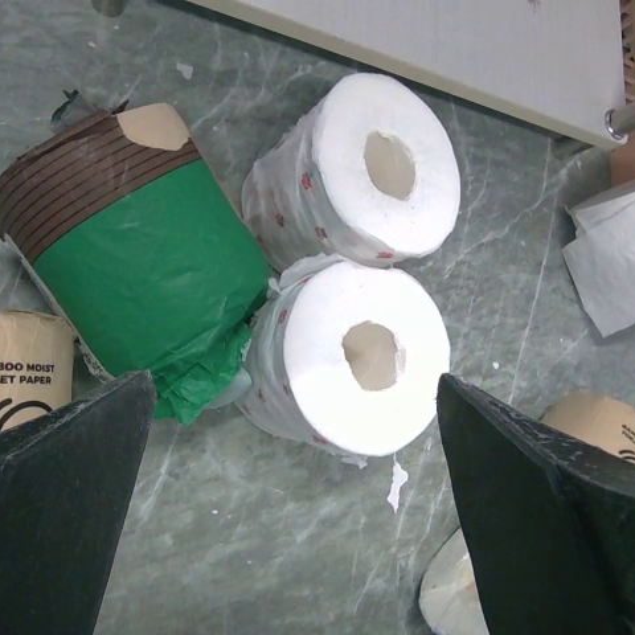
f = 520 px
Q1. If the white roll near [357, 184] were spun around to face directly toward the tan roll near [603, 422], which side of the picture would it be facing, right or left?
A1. right

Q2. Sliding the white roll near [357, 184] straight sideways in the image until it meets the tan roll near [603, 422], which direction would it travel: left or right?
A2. right

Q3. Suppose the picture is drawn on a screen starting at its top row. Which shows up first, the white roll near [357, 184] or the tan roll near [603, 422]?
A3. the white roll

